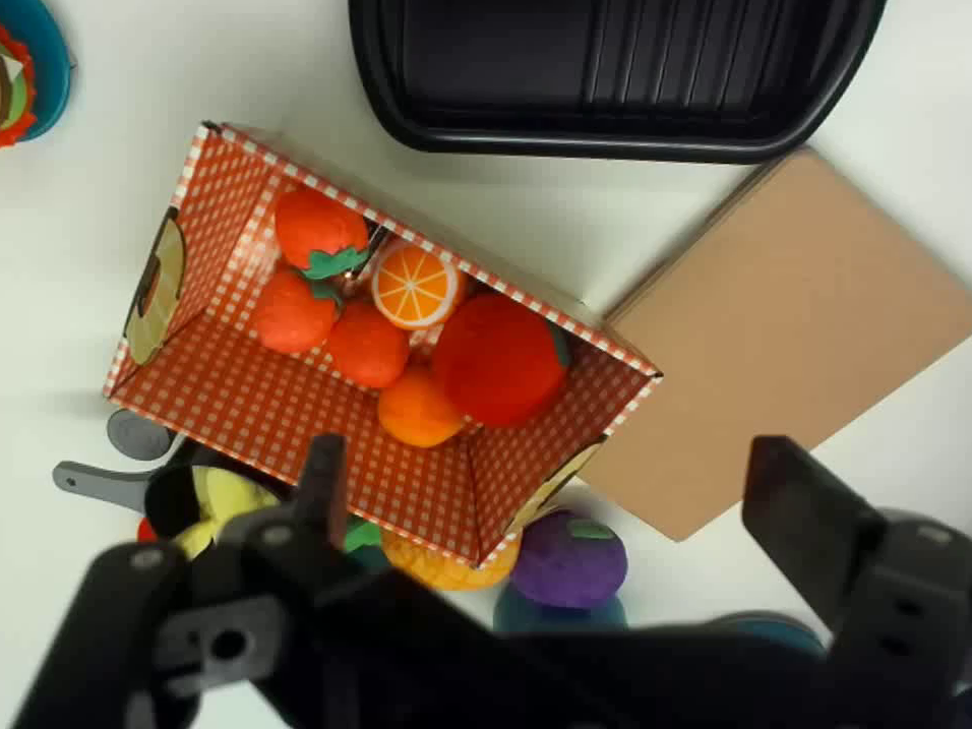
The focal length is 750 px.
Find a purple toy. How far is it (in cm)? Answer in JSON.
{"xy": [568, 560], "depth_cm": 53.3}
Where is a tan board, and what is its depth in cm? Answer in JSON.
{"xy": [782, 344], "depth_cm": 47.4}
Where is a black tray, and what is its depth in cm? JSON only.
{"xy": [498, 57], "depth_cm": 41.0}
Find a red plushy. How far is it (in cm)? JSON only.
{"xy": [500, 360], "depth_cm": 42.4}
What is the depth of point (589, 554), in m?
0.535
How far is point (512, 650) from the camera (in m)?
0.085
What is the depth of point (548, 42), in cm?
40.4
